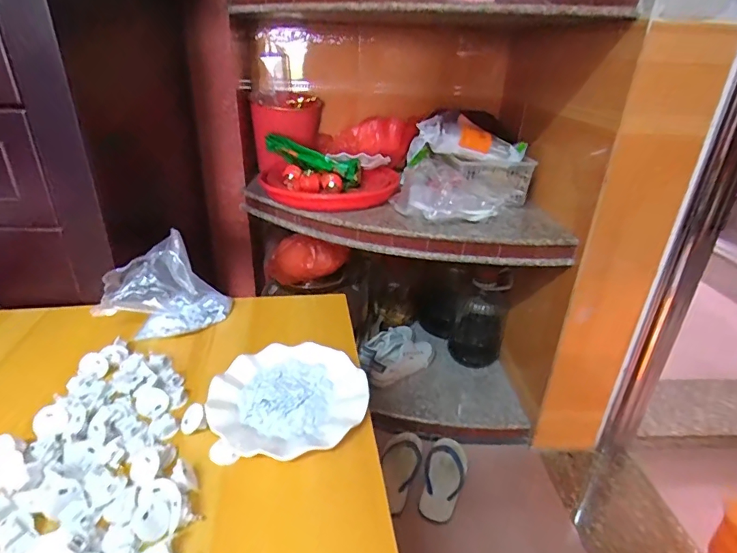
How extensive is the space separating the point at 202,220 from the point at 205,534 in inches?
44.04

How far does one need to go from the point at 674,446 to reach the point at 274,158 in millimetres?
1371

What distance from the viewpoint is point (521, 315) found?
52.57 inches

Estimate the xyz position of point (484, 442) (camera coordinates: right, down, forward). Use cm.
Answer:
(30.9, 44.4, 119.4)

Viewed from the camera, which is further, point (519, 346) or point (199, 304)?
point (519, 346)

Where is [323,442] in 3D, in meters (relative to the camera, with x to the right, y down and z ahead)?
(-0.047, 0.173, 0.465)

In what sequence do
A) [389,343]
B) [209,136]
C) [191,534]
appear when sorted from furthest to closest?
[389,343] > [209,136] > [191,534]

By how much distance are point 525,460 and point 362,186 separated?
2.765ft

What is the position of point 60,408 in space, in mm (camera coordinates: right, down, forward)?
(-341, 146, 494)

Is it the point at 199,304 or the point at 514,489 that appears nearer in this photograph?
the point at 199,304

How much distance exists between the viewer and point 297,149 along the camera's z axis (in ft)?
3.827

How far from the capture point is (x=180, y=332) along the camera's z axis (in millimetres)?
643

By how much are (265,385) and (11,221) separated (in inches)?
18.67

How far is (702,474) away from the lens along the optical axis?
1.170 meters

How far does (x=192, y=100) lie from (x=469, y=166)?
28.49 inches

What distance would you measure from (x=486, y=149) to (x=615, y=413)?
0.761 m

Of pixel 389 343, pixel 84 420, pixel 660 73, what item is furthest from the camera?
pixel 389 343

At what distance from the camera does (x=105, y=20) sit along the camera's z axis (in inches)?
40.58

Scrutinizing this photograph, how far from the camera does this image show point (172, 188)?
4.347 ft

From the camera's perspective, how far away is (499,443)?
46.92 inches

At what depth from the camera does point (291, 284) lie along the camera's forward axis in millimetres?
1279

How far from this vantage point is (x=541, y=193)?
1.407 metres

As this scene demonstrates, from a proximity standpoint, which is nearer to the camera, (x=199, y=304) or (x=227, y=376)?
(x=227, y=376)
